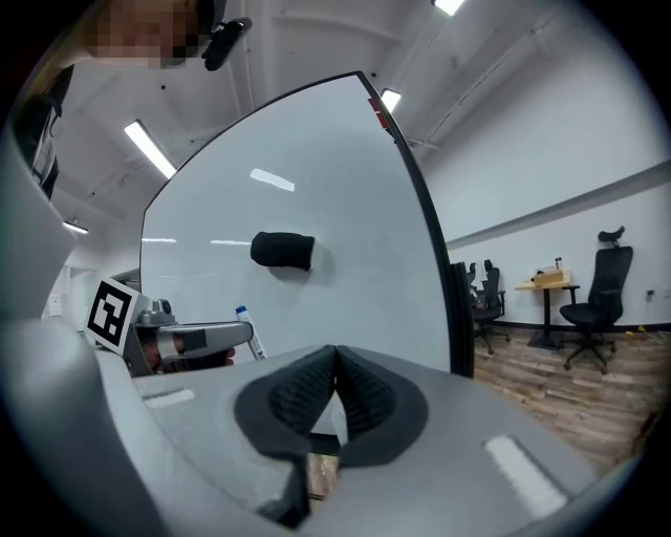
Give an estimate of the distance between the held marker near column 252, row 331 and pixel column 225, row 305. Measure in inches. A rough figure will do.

Around 8 in.

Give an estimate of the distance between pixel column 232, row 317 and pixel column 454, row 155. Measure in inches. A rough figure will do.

Around 126 in.

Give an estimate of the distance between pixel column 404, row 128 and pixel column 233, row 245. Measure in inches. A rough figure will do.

Around 111 in.

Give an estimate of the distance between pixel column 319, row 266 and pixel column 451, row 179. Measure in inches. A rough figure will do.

Around 116 in.

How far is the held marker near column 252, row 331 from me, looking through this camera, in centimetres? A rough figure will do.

It's about 17 cm away.

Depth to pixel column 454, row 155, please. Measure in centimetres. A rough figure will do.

Roughly 185 cm.

